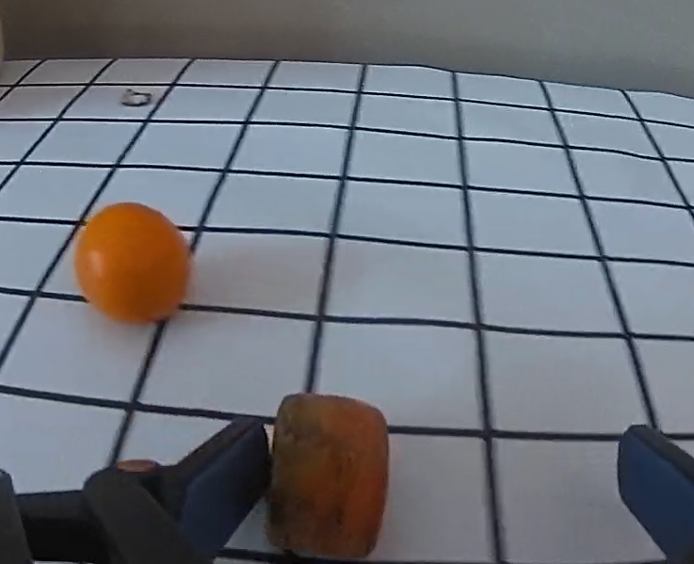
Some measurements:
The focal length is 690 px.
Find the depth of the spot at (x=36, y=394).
Approx. 18.6 centimeters
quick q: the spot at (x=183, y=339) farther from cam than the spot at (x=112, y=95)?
No
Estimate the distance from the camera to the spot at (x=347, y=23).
Approx. 37.5 centimeters
